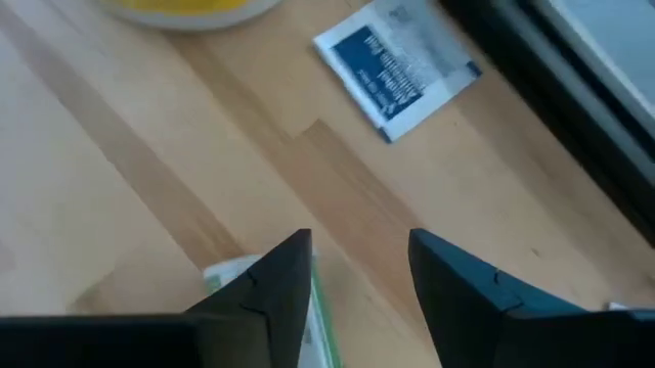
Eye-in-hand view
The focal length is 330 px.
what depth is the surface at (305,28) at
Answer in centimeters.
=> ~12.8 centimeters
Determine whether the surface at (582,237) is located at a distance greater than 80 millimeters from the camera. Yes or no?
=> yes
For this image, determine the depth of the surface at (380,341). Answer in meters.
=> ~0.121 meters
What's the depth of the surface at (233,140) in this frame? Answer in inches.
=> ~4.8 inches
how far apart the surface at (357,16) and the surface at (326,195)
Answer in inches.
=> ~2.8 inches
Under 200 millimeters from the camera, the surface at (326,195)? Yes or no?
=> yes
